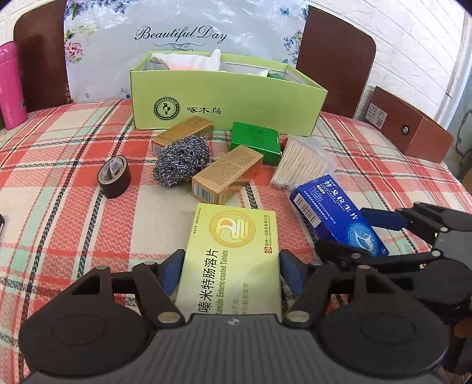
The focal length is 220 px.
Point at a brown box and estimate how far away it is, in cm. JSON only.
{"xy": [223, 177], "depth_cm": 19.8}
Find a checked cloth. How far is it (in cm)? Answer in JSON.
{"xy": [61, 229], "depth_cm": 15.3}
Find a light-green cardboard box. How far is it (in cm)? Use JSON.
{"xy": [166, 97], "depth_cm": 24.9}
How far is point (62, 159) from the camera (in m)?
0.21
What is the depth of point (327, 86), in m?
0.43
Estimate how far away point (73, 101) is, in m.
0.34
